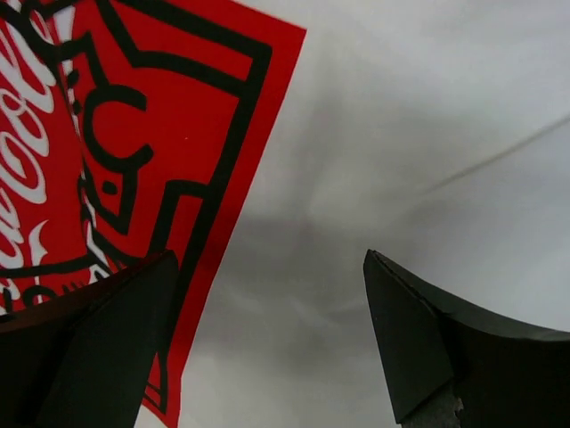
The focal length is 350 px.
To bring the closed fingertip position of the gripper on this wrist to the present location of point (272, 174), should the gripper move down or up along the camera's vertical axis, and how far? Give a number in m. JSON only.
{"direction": "up", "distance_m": 0.039}

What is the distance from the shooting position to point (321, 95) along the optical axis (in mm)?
159

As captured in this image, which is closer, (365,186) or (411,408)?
(411,408)

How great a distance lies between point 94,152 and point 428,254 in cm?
18.4

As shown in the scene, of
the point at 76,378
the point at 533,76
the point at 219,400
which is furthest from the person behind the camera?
the point at 219,400

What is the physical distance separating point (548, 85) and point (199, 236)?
0.583 ft

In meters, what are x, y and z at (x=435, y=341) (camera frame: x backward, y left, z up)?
(-0.081, -0.035, -0.029)

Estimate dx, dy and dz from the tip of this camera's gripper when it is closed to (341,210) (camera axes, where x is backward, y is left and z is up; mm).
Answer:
(-29, -35, 21)

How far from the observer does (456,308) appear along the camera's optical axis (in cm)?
8.5

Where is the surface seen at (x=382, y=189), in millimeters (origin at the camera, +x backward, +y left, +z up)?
(-171, -48, 15)

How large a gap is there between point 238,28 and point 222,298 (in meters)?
0.144

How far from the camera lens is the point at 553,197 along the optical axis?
159 millimetres

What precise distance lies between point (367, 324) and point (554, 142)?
0.415 ft

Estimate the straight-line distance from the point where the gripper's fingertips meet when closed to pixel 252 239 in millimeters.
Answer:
43

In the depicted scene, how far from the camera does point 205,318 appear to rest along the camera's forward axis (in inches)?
8.47

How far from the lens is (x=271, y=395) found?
22.7 cm

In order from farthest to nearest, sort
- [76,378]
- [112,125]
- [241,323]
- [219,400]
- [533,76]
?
[219,400] → [241,323] → [112,125] → [533,76] → [76,378]

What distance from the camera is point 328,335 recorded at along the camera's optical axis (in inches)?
8.07

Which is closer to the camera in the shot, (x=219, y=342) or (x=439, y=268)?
(x=439, y=268)

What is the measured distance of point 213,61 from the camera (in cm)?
16.1

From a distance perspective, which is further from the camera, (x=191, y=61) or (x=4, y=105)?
(x=4, y=105)

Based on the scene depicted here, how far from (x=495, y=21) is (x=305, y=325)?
173mm

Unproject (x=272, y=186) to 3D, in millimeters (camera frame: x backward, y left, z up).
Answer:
(-178, 6, 17)

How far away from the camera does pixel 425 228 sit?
0.174m

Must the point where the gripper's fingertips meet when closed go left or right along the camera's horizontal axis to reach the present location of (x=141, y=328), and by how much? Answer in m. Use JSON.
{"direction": "left", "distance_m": 0.040}

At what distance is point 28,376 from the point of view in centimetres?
6.3

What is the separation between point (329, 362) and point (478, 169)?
136 mm
